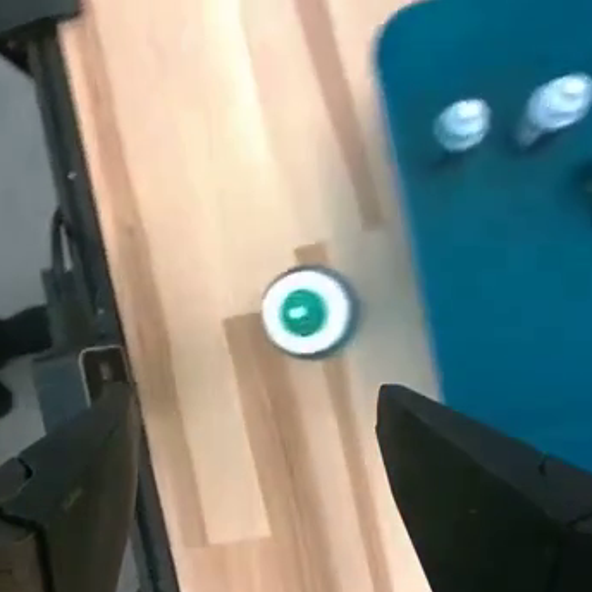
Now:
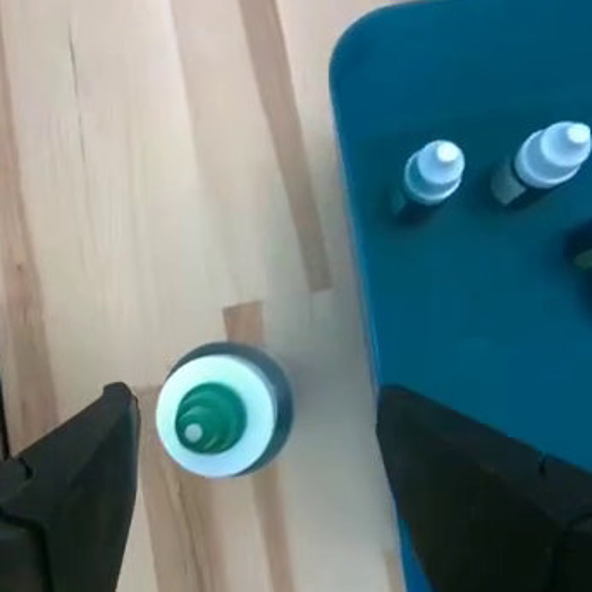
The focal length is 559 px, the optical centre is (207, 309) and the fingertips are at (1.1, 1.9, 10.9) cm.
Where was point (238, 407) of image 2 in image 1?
[321, 307]
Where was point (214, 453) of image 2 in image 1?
[305, 334]
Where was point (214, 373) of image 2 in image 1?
[304, 282]
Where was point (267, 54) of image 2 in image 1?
[319, 37]
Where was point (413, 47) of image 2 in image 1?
[439, 30]
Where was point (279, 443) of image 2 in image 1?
[350, 333]
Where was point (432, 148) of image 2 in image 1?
[455, 108]
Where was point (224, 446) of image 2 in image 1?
[313, 330]
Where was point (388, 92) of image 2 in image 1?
[421, 64]
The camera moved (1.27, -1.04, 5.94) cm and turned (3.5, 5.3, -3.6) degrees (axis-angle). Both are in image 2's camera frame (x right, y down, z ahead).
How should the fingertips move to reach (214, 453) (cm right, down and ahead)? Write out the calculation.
Same point in image 1: (305, 334)
Lens distortion: small
Corrected for the turn = (305, 334) rotated by (-3.5, -5.3, 3.6) degrees = (250, 372)
Parallax in y = 372 − 453 = -81 px
Pixels from centre = 372 − 309 = 63 px
Depth = (focal length × move down − pixels from centre × move ahead) ÷ parallax = (559 × (-1.04) − 63 × 5.94) ÷ (-81) = (-581.36 − 374.22) ÷ (-81) = -955.58 ÷ (-81) = 11.8 cm
Right of the camera = (x − centre x) × depth ÷ focal length = (214 − 207) × 11.8 ÷ 559 = 0.1 cm
Down from the camera = (y − centre y) × depth ÷ focal length = (453 − 309) × 11.8 ÷ 559 = 3.0 cm
From the fingertips = (right, down, depth) − fingertips = (0.1, 3.0, 11.8) − (1.1, 1.9, 10.9) = (-1.0, 1.1, 0.9) cm
Between the fingers? maybe
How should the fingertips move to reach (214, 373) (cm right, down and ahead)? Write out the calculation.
Same point in image 1: (304, 282)
Lens distortion: small
Corrected for the turn = (304, 282) rotated by (-3.5, -5.3, 3.6) degrees = (252, 321)
Parallax in y = 321 − 373 = -52 px
Pixels from centre = 321 − 309 = 12 px
Depth = (focal length × move down − pixels from centre × move ahead) ÷ parallax = (559 × (-1.04) − 12 × 5.94) ÷ (-52) = (-581.36 − 71.28) ÷ (-52) = -652.64 ÷ (-52) = 12.6 cm
Right of the camera = (x − centre x) × depth ÷ focal length = (214 − 207) × 12.6 ÷ 559 = 0.2 cm
Down from the camera = (y − centre y) × depth ÷ focal length = (373 − 309) × 12.6 ÷ 559 = 1.4 cm
From the fingertips = (right, down, depth) − fingertips = (0.2, 1.4, 12.6) − (1.1, 1.9, 10.9) = (-0.9, -0.5, 1.7) cm
Between the fingers? no
